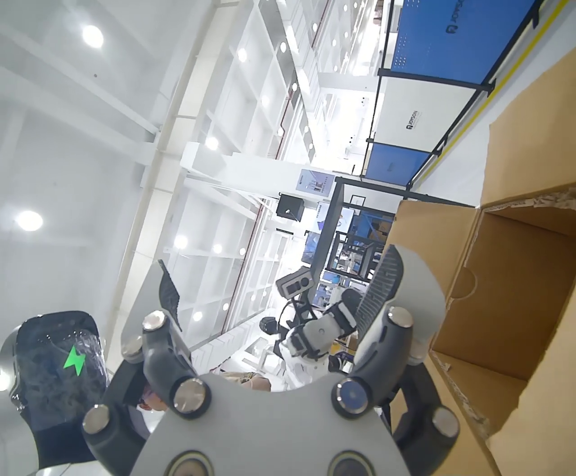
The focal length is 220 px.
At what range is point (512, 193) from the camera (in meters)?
0.227

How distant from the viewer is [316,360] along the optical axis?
38.7 cm

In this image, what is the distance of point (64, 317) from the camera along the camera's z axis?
0.420m

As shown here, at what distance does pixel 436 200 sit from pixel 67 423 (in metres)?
1.177

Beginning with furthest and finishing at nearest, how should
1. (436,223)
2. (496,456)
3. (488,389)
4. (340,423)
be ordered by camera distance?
(436,223)
(488,389)
(496,456)
(340,423)

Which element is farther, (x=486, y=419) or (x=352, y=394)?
(x=486, y=419)

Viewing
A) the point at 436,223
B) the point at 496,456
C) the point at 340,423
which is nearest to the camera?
the point at 340,423

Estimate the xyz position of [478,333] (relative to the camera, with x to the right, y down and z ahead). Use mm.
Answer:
(281, 139, 304)

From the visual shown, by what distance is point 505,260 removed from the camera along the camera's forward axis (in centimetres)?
29.2

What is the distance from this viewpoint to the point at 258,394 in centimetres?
6.4

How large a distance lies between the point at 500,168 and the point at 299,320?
36.8 centimetres

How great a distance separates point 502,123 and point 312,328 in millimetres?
375

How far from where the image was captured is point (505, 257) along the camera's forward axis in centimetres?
29.2

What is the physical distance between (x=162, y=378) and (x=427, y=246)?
403 millimetres

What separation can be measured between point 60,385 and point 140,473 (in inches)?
20.18

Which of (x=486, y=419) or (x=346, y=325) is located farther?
(x=346, y=325)

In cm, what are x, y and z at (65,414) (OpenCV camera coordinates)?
(-37.9, 29.8, 33.2)

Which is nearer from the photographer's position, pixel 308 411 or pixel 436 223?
pixel 308 411

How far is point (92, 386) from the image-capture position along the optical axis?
38.3cm

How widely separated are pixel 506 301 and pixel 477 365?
0.104 meters

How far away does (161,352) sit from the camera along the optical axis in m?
0.072

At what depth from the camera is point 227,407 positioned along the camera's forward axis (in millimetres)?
62

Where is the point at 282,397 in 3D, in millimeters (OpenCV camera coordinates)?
(-1, 46, 63)
